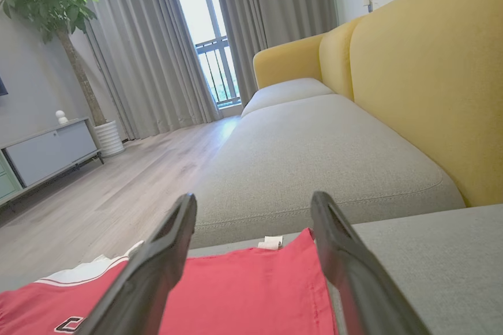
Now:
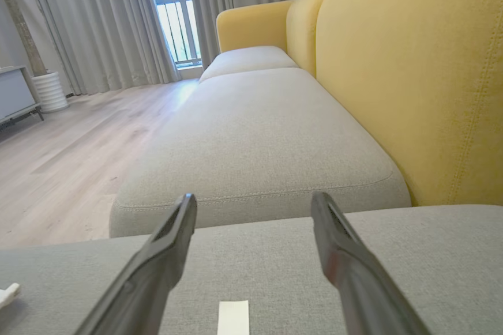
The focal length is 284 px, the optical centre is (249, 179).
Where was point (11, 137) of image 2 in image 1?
[77, 180]
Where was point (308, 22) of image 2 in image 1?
[341, 51]
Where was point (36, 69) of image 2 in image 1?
[97, 119]
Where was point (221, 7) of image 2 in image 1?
[257, 49]
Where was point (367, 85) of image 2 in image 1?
[406, 100]
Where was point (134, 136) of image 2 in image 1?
[183, 172]
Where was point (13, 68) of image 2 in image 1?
[78, 120]
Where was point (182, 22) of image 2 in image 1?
[221, 66]
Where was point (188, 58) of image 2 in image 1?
[228, 98]
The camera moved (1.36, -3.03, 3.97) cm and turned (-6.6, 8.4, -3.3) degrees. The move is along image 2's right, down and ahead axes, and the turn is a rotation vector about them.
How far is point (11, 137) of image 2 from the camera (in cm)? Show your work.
In image 1: (77, 180)
Lens distortion: too large to triangulate
Depth ≈ 224.5 cm
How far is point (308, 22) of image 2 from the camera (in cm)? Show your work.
In image 1: (341, 51)
Lens distortion: small
With the camera's turn undone = (341, 51) rotated by (6.6, -8.4, 3.3) degrees = (309, 20)
Shift in y = 20 - 22 = -2 px, too small to triangulate
Depth ≈ 140.6 cm
